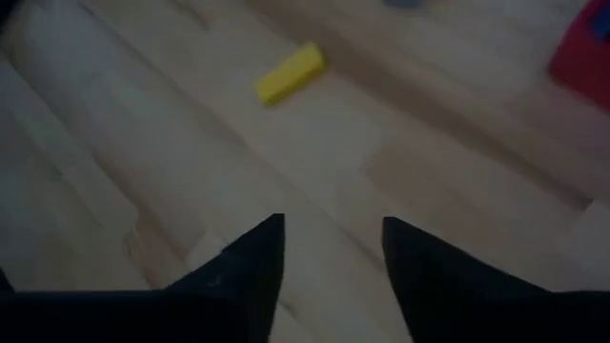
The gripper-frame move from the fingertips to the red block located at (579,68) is 181 mm to the right, 49 mm up and 135 mm forward.
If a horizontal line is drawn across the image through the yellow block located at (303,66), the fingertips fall below it.
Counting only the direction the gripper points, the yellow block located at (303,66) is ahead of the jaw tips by 221 mm.
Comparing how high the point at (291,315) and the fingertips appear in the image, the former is lower.
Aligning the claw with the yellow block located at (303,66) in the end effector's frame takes 16 mm to the left and 48 mm up.
